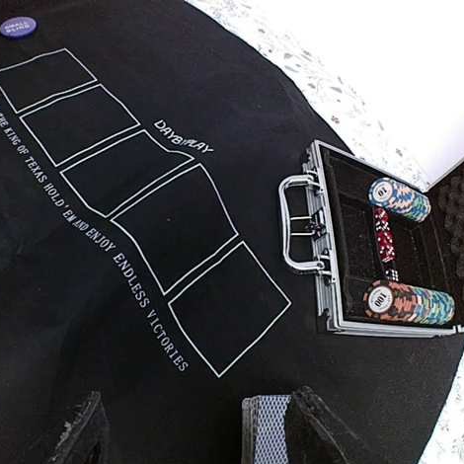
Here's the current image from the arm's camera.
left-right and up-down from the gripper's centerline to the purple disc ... 21.4 cm to the left; 17.9 cm up
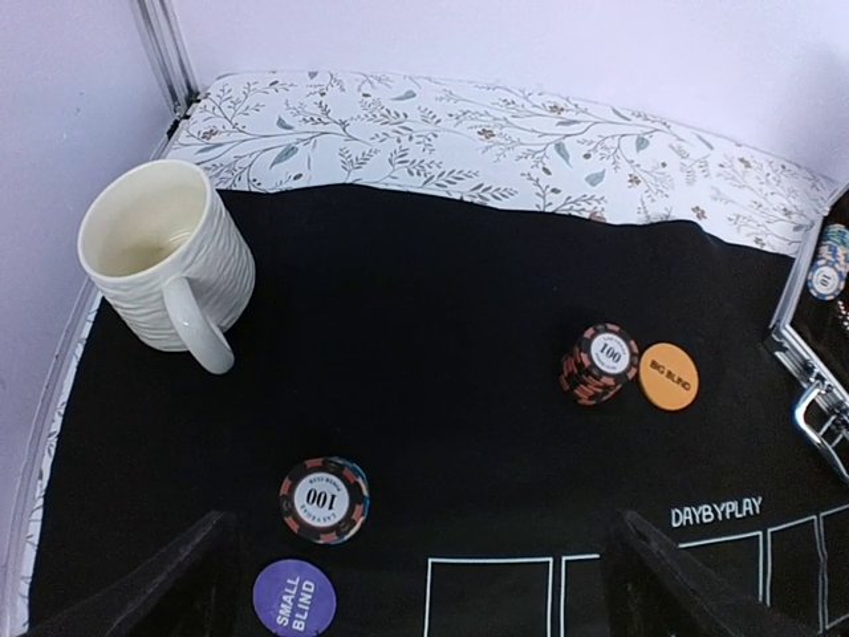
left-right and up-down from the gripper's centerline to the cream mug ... 13.5 cm to the left; 1.0 cm up
